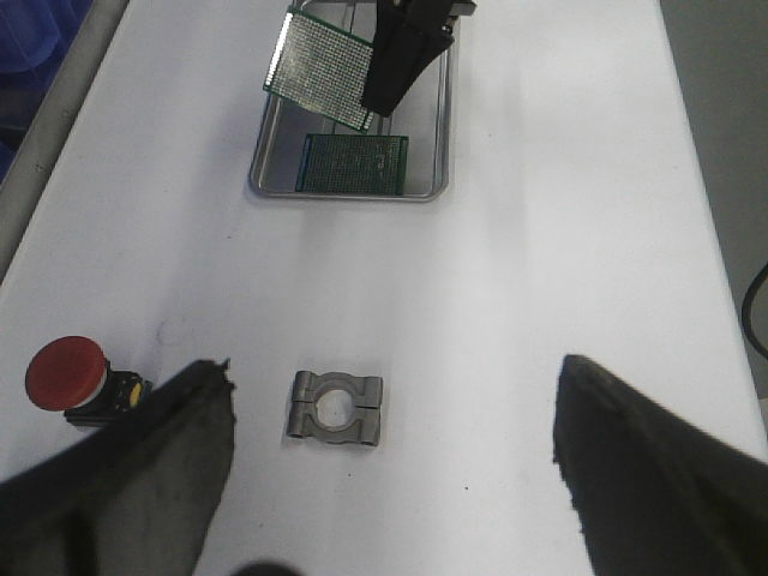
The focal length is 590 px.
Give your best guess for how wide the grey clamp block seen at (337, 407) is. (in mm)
50 millimeters
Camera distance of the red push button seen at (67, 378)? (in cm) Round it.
28 centimeters
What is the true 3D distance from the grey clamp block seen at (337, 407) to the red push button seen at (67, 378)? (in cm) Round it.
14 centimeters
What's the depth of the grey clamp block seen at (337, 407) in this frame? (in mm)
339 millimeters
